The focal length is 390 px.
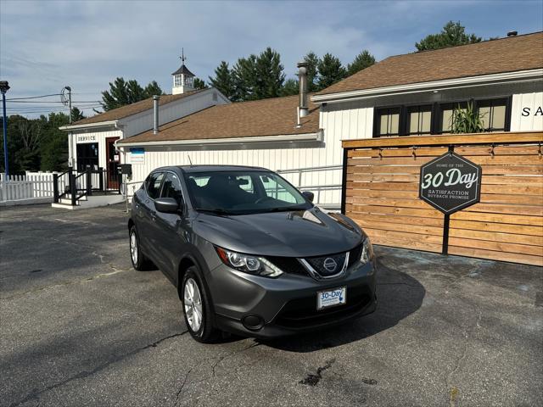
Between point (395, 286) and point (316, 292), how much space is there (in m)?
2.51

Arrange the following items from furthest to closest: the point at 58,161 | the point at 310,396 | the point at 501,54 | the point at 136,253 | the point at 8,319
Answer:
the point at 58,161 → the point at 501,54 → the point at 136,253 → the point at 8,319 → the point at 310,396

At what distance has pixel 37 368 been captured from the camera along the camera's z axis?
313 centimetres

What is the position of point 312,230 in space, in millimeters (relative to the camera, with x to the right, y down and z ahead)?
(377, 245, 3588)

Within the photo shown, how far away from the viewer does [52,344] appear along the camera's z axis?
11.7ft

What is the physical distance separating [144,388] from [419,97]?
9.27 m

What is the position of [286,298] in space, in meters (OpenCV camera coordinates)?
(0.11, 0.72, 3.00)

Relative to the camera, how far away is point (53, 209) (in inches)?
568

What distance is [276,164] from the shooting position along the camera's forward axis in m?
12.8

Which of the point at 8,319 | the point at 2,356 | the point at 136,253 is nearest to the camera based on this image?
the point at 2,356

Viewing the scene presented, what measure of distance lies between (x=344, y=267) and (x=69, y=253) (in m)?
5.89

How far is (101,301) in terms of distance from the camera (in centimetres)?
469

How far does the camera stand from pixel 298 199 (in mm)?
4711

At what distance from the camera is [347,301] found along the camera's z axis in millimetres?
3297

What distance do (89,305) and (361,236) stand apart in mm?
3204

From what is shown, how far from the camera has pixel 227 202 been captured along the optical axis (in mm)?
4168

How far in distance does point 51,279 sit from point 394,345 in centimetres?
473

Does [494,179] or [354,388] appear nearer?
[354,388]

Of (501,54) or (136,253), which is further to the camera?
(501,54)

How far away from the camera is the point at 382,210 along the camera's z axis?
7.46 metres

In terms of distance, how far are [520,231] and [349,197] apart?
2964mm

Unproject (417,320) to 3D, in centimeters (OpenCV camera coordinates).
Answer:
(152, 123, 409)

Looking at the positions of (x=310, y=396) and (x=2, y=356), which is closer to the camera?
(x=310, y=396)
